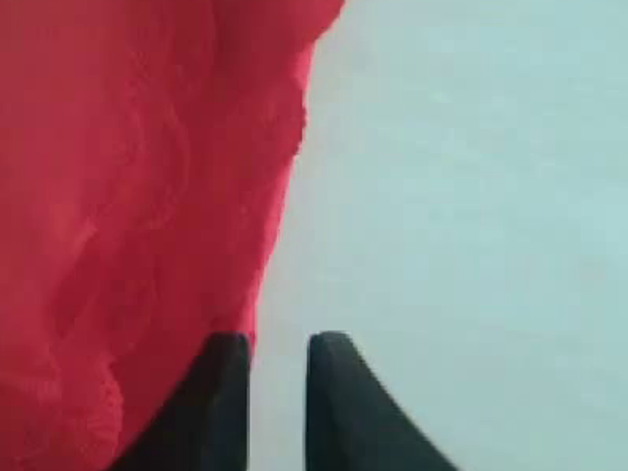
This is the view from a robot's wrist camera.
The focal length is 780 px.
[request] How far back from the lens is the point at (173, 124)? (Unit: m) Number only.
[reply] 0.226
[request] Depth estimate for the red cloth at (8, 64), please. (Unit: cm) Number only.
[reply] 22.5
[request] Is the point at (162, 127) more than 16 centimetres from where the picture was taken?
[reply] yep
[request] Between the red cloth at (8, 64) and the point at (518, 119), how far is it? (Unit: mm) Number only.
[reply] 151
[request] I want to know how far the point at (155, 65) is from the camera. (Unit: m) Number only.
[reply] 0.225
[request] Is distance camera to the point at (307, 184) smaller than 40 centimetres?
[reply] yep
